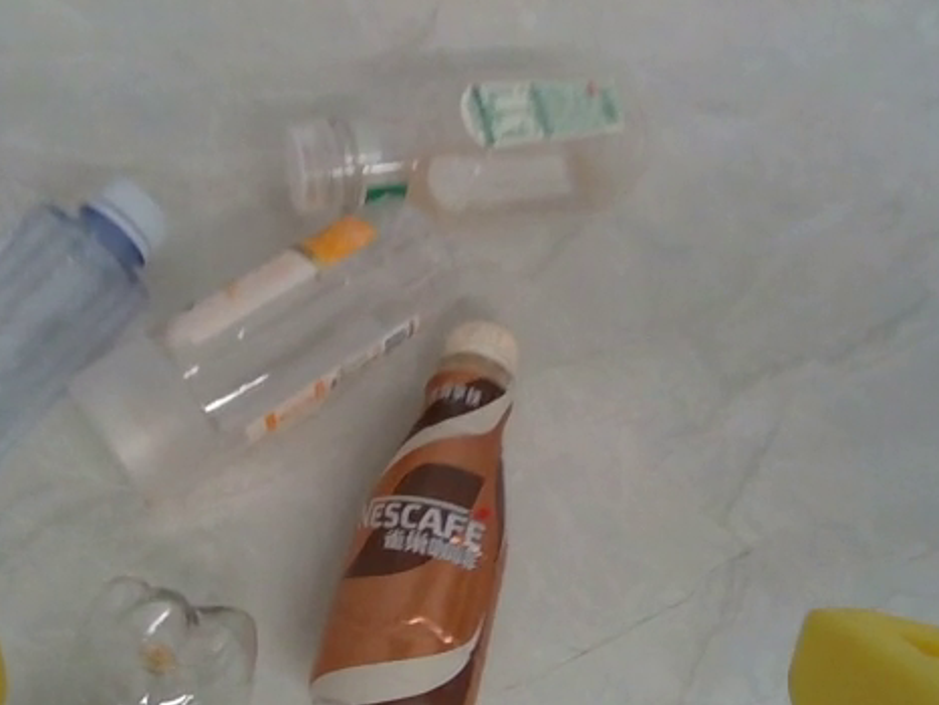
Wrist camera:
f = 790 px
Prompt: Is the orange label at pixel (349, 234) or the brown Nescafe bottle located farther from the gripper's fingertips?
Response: the orange label

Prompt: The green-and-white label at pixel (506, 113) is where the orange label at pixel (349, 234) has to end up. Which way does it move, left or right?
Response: right

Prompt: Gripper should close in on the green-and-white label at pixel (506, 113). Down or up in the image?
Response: up

